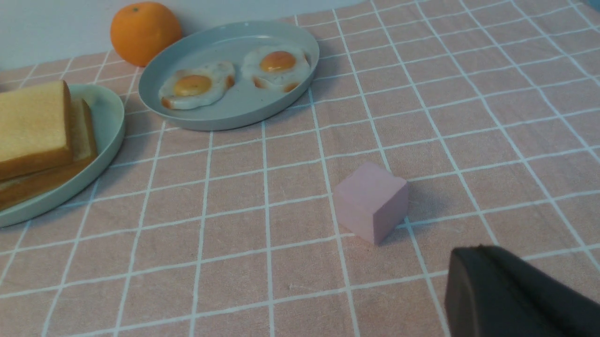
Teleop here, how wide is the pink cube at (370, 200) so I can set the jaws?
[A] 7.8 centimetres [B] 4.8 centimetres
B
What's the range from the camera to the pink cube at (370, 200)?
[A] 53.4 centimetres [B] 25.8 centimetres
B
